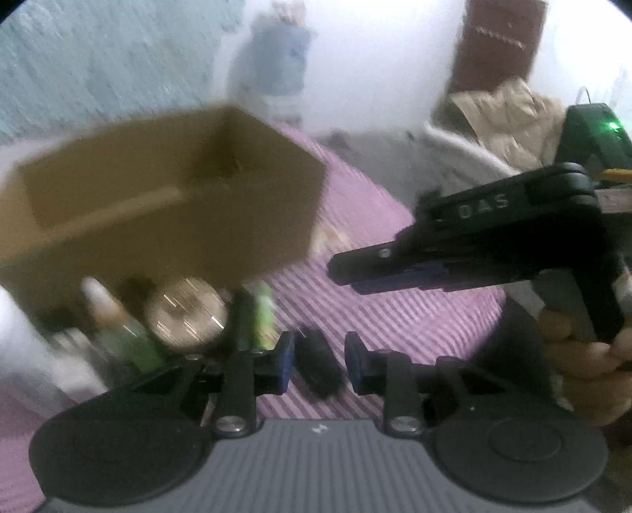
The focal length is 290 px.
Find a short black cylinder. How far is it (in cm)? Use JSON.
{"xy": [320, 367], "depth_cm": 23.7}
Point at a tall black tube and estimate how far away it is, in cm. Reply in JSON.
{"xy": [241, 315], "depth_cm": 24.0}
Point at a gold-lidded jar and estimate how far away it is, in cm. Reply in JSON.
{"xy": [185, 320], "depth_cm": 19.9}
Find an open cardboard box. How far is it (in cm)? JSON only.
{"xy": [157, 220], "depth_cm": 18.1}
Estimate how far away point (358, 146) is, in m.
1.972
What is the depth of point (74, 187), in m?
0.276
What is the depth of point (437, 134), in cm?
68.1
